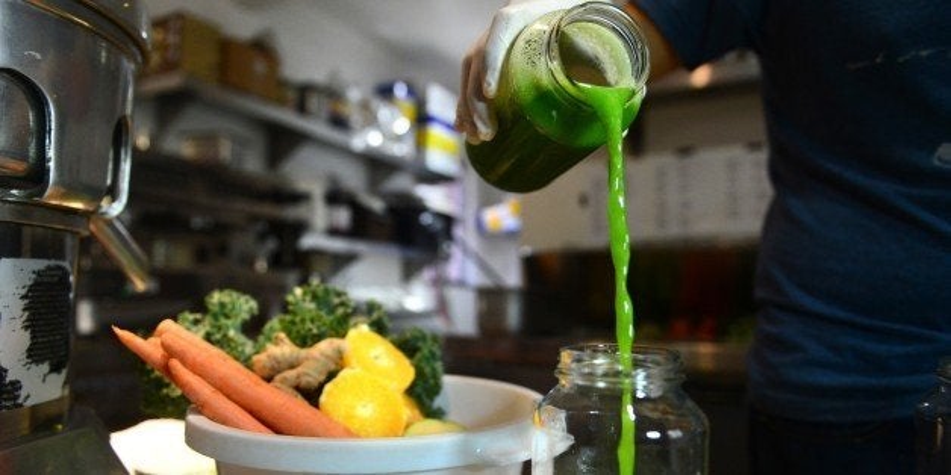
physical length of the bunch of carrot at column 227, row 386 ... 16.9 centimetres.
width of the ginger root at column 299, row 363 in scene ... 4.1 centimetres.
